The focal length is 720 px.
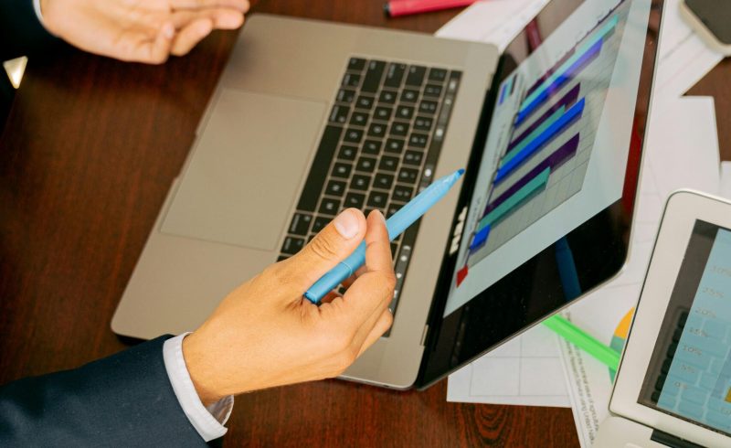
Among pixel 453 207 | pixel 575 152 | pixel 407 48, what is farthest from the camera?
pixel 407 48

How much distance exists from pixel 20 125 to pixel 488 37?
61 centimetres

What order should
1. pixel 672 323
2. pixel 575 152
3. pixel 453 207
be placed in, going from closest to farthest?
pixel 672 323, pixel 575 152, pixel 453 207

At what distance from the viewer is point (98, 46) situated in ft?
3.14

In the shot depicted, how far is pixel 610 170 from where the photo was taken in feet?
1.77

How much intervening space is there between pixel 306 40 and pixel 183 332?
16.9 inches

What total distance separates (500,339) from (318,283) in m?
0.16

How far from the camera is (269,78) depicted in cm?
92

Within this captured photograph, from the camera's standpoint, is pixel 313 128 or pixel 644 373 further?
pixel 313 128

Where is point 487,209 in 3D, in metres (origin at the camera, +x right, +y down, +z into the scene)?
(0.12, -0.01, 0.72)

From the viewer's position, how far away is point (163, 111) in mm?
924

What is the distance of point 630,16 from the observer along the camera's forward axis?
24.2 inches

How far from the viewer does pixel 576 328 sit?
0.69 metres

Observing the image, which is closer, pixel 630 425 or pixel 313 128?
pixel 630 425

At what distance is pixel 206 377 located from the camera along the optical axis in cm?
60

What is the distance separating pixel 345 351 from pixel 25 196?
19.7 inches

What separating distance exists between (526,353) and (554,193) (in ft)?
0.56

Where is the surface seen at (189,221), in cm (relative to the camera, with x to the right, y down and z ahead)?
(-20, 0, 81)

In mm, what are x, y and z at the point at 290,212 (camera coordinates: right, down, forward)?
(-84, -13, 804)

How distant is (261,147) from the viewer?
86 centimetres

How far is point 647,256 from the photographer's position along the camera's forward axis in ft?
2.40

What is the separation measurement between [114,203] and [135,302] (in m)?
0.15

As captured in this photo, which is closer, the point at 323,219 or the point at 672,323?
the point at 672,323
